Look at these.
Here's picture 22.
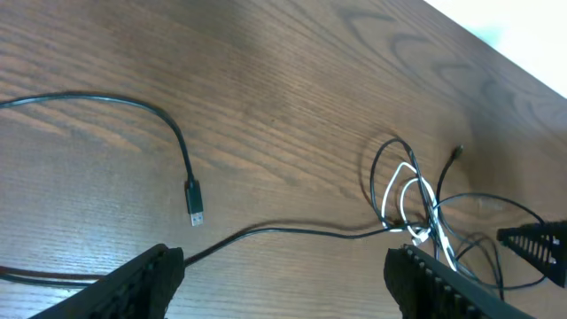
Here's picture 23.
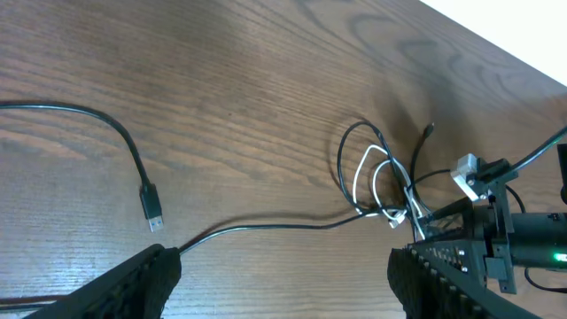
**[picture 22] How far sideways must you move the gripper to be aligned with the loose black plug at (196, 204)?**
left: 9.2 centimeters

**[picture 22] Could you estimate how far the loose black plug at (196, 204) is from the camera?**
29.8 centimeters

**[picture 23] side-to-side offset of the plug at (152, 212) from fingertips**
left: 13.0 centimeters

